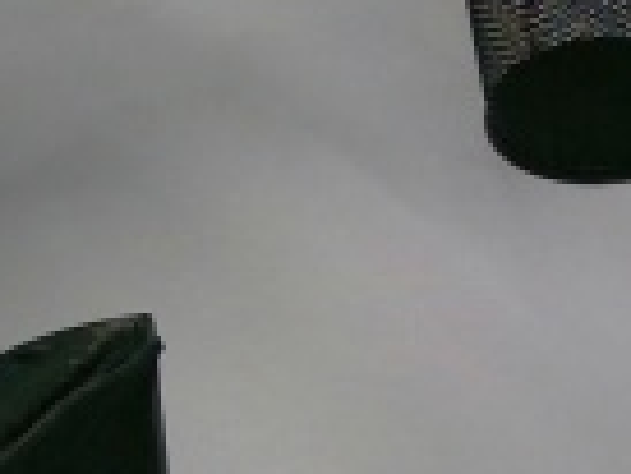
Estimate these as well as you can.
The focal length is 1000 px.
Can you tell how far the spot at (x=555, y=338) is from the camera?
0.266 meters from the camera.
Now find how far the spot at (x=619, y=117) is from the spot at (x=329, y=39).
I get 0.160 meters.
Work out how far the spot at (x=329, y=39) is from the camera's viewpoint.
Maybe 0.426 meters.
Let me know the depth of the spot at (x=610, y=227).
0.294 meters.
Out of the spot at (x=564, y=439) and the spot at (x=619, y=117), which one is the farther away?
The spot at (x=619, y=117).
